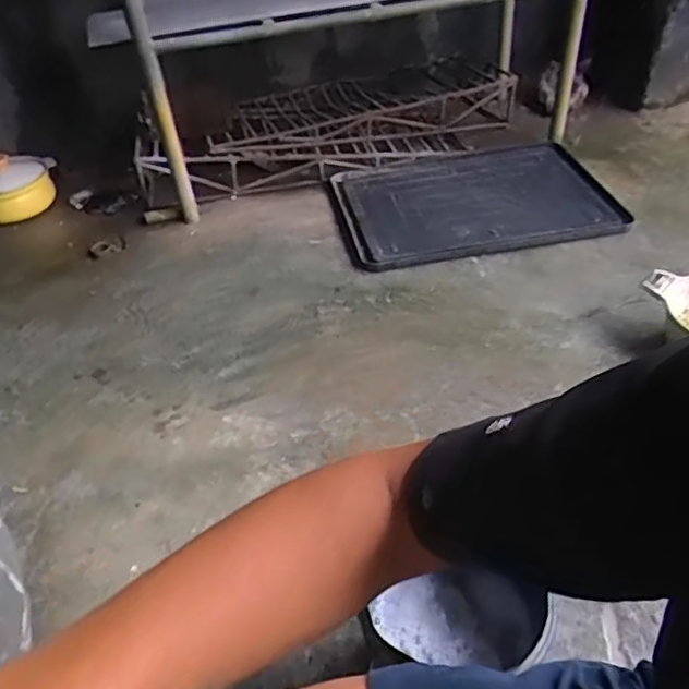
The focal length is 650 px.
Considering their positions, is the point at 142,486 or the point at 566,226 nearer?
the point at 142,486

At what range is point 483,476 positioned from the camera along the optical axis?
0.35m

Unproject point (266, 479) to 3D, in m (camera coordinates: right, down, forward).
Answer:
(-0.139, 0.241, 1.160)

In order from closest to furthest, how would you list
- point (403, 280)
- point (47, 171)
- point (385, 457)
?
point (385, 457), point (403, 280), point (47, 171)

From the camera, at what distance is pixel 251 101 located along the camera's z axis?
207.2 cm

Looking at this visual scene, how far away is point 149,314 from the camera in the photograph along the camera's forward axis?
5.003 ft

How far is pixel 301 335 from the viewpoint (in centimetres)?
143.7

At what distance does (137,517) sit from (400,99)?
157.5cm

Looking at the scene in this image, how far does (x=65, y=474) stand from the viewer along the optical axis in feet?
3.88

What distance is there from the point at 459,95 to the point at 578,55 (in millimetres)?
409

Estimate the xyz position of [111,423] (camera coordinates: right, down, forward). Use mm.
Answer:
(-457, 155, 1272)

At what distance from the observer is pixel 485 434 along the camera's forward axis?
0.35 meters

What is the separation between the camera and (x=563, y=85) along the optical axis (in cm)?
223.3

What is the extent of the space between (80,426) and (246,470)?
1.179 ft

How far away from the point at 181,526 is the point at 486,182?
4.283ft

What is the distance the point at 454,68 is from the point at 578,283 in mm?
1051

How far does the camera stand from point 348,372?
1.34 metres

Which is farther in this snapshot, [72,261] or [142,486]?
[72,261]

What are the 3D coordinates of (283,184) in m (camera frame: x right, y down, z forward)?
(-0.181, -0.478, 1.939)

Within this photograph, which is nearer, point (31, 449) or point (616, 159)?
point (31, 449)

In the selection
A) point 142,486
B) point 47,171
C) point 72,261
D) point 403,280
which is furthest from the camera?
point 47,171

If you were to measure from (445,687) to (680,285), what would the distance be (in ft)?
3.58

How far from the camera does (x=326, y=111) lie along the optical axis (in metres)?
2.06
